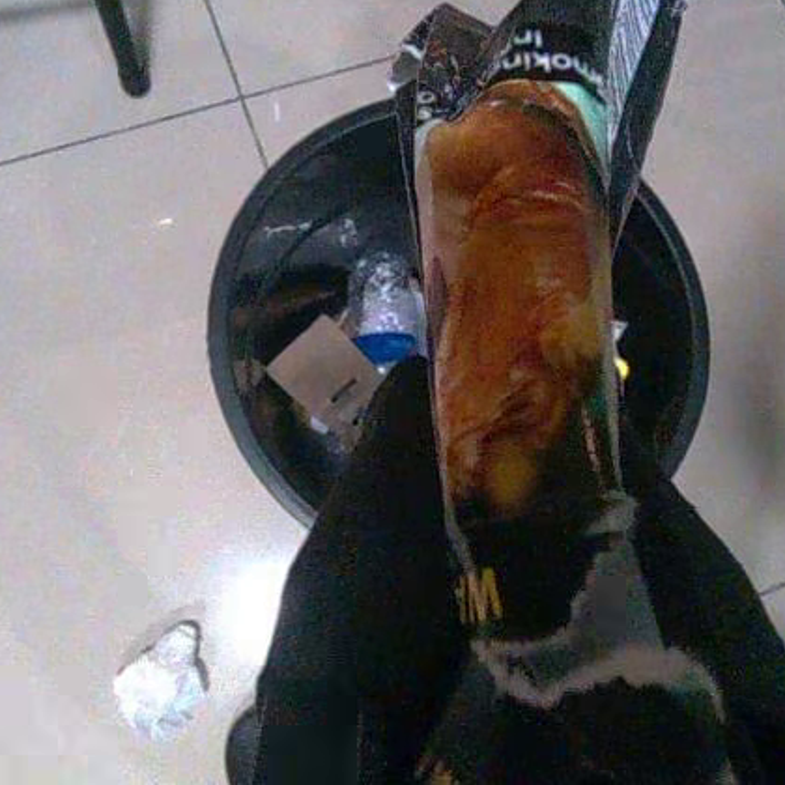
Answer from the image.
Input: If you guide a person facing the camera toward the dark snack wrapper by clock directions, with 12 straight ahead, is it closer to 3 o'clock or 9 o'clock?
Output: 9 o'clock
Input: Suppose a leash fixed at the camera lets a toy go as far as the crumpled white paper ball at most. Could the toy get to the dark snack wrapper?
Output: yes
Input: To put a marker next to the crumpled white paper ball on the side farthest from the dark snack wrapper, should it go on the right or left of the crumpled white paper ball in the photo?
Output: left
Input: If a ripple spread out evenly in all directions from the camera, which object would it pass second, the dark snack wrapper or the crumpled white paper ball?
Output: the crumpled white paper ball
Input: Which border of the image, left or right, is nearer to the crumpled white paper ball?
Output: left
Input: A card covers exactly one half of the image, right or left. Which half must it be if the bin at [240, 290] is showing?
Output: right
